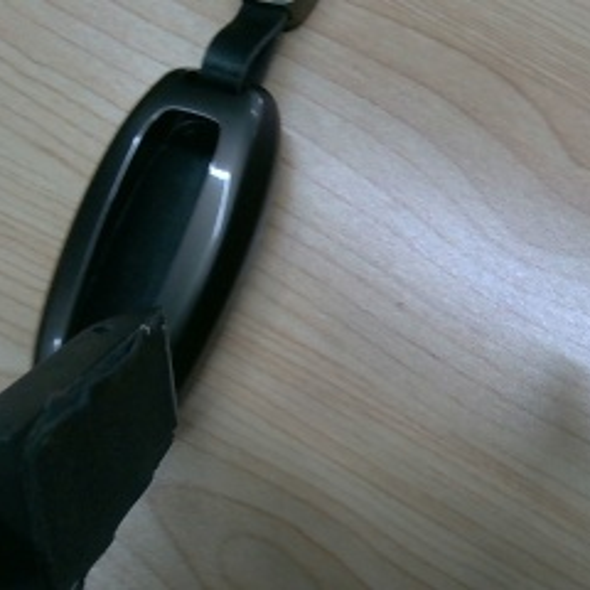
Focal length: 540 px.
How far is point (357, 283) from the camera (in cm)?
13.0
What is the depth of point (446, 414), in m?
0.123
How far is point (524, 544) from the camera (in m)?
0.117
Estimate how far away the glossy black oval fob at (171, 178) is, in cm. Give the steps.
Physical size ≈ 3.7 cm
Endpoints: (105, 153), (261, 213)
Size in pixels = sqrt((261 - 105)^2 + (213 - 153)^2) = 167 px
Depth = focal length * physical size / size in pixels = 540 * 3.7 / 167 = 12.0 cm
